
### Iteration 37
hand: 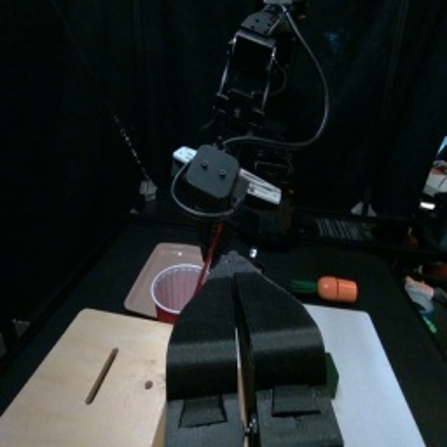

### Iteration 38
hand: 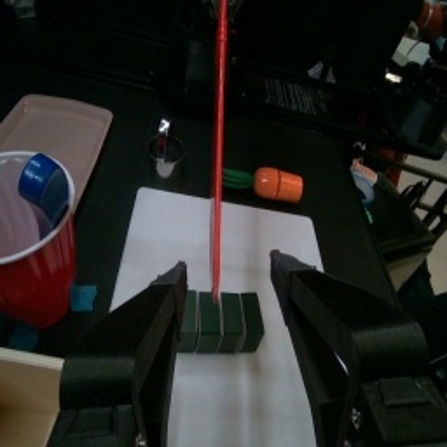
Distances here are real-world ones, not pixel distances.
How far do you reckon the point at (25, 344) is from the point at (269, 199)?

Estimated: 0.37 m.

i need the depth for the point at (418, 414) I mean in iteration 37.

Estimated at 0.41 m.

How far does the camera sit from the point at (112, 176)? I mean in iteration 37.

Roughly 0.80 m from the viewpoint.

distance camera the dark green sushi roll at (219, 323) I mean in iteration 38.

I'd estimate 0.28 m.

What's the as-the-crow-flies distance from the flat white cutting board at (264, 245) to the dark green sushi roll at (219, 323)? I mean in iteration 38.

That's roughly 0.16 m.

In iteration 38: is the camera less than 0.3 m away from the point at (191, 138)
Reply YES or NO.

NO

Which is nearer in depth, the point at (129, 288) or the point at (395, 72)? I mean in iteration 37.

The point at (129, 288).

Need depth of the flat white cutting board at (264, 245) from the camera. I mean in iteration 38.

Approximately 0.41 m.

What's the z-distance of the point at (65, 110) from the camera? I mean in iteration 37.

It's about 0.59 m away.

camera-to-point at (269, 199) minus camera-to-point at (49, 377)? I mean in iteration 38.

0.29 m.

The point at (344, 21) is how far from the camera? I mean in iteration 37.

It's roughly 0.82 m from the lens.

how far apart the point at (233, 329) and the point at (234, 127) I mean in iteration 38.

The distance is about 0.38 m.

